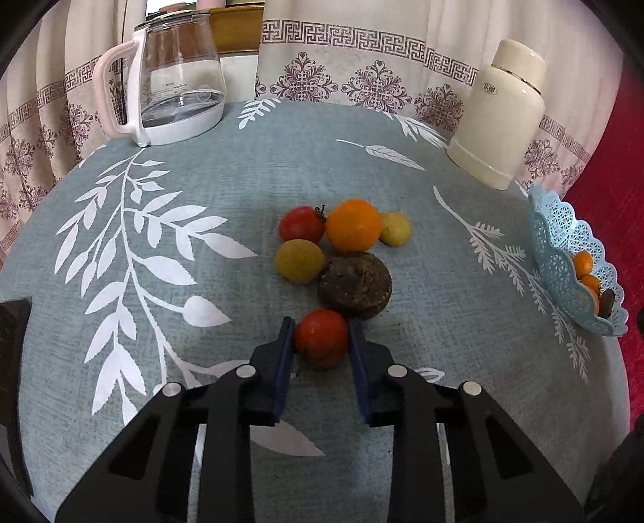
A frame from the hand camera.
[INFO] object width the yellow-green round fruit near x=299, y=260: 2.7 centimeters
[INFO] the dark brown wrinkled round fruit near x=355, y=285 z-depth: 12.6 centimeters
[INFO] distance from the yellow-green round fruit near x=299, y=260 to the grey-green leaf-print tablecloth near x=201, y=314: 6.2 centimeters
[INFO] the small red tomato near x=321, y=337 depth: 10.5 centimeters
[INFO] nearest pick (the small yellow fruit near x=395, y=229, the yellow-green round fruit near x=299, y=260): the yellow-green round fruit
